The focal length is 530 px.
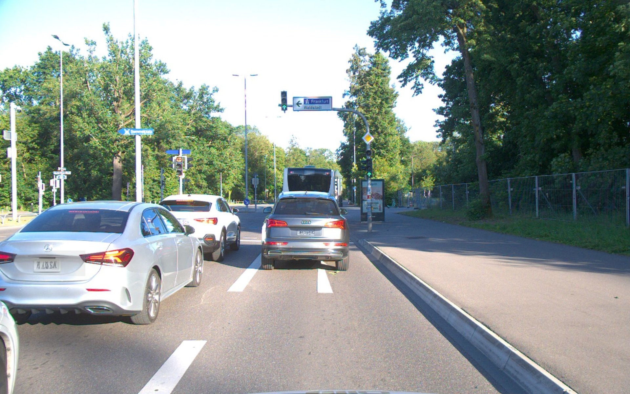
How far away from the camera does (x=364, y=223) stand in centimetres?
2931

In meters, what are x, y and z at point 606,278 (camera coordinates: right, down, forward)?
(4.53, 1.28, 8.38)

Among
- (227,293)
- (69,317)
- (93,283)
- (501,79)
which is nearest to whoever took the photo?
(93,283)

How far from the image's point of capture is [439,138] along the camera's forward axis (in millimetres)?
39656

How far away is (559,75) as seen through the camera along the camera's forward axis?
24604 mm

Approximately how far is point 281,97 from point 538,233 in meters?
12.1

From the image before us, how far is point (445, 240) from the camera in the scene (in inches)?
636

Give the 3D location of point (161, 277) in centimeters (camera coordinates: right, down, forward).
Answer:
(-203, 102, 679)

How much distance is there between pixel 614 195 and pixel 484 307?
53.5ft

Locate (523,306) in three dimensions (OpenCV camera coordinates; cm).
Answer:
(253, 133, 659)

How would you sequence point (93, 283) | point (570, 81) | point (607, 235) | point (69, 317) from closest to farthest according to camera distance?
point (93, 283) → point (69, 317) → point (607, 235) → point (570, 81)

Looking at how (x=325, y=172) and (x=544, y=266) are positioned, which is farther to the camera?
(x=325, y=172)

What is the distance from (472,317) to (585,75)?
79.8 feet

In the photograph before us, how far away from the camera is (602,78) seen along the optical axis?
72.9 feet

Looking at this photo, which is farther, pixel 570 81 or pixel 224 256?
pixel 570 81

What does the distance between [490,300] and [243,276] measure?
5.00m

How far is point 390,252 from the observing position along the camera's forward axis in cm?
1340

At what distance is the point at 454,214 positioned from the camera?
31.8 metres

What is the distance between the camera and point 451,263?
10830mm

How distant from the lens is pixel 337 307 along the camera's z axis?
7.42m

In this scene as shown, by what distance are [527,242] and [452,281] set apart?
707 centimetres

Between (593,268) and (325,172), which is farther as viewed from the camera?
(325,172)

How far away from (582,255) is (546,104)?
1614 cm
